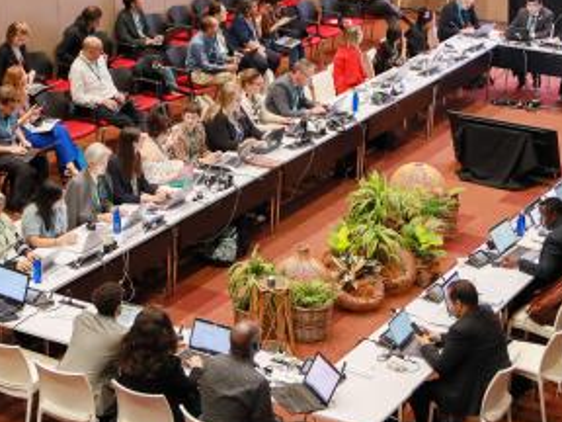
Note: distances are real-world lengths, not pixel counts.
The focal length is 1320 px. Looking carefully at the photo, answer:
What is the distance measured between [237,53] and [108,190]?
501 centimetres

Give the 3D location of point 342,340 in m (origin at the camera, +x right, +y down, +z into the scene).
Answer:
(0.45, 0.95, 9.69)

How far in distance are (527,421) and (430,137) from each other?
6.01m

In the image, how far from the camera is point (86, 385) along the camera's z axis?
302 inches

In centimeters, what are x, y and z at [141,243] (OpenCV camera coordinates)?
(-101, 23, 960)

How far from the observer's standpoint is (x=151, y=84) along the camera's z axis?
13.9 metres

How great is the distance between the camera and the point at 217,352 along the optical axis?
8.09 m

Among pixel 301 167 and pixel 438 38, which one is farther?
pixel 438 38

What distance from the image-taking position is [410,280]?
10.5m

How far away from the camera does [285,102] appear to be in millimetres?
12588

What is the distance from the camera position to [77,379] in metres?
7.67

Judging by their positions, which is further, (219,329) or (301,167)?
(301,167)

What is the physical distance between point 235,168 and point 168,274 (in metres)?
1.24

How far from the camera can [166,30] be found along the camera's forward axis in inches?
603

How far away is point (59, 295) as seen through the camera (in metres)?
8.76

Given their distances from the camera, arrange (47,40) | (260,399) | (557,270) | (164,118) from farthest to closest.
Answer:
(47,40)
(164,118)
(557,270)
(260,399)

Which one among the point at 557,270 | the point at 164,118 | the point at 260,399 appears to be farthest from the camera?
the point at 164,118

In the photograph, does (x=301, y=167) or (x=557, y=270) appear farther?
(x=301, y=167)

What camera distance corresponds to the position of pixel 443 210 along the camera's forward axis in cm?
1144

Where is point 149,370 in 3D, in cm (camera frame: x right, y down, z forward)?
(-74, 90, 749)

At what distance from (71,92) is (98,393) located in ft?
18.2

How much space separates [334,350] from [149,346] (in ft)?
7.76

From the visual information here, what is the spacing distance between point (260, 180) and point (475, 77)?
512cm
